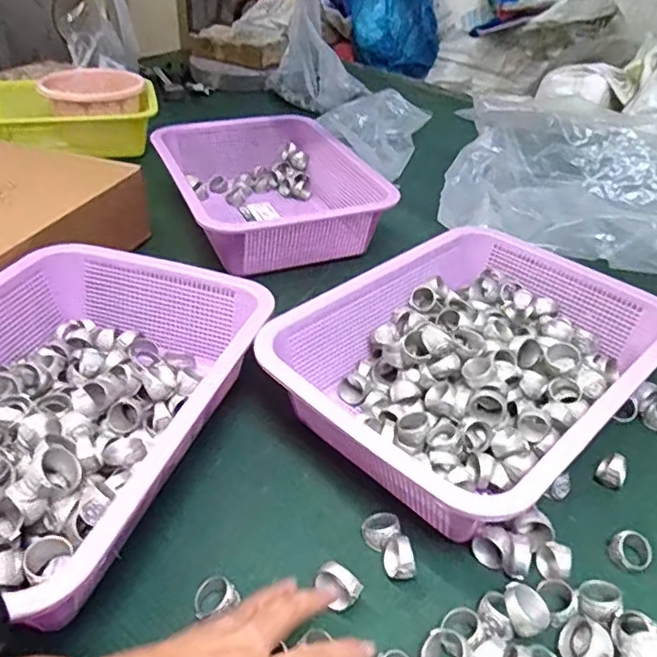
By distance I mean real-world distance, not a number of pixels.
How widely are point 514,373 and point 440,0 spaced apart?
175.4cm

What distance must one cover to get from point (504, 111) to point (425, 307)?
0.480m

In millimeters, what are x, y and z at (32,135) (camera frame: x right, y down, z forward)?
(-392, -256, 793)

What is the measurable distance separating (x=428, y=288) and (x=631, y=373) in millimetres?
186

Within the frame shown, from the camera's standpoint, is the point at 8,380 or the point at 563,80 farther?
the point at 563,80

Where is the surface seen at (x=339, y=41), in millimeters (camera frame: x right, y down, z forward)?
(34, -912, 1900)

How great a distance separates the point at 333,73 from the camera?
1.019m

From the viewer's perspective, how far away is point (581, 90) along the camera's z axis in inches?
63.15

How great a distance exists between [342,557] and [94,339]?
28.4 centimetres

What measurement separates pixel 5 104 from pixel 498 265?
71.9 cm

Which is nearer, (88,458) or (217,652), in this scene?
(217,652)

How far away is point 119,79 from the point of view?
90.6 centimetres

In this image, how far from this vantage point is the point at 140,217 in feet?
2.209

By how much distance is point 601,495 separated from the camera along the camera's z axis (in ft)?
1.440

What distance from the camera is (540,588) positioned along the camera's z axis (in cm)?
36.9

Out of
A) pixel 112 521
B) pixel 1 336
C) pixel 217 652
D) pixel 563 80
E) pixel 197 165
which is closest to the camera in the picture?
pixel 217 652

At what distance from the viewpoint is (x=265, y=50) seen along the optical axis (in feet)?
3.730

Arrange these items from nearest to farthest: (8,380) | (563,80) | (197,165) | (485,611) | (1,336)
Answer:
(485,611) → (8,380) → (1,336) → (197,165) → (563,80)

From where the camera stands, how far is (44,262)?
503 millimetres

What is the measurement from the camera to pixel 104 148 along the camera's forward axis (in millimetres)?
884

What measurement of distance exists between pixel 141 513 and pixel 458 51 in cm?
179.3

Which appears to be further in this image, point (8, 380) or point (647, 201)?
point (647, 201)

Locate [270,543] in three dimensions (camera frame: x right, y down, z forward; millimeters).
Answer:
(-38, 141, 393)
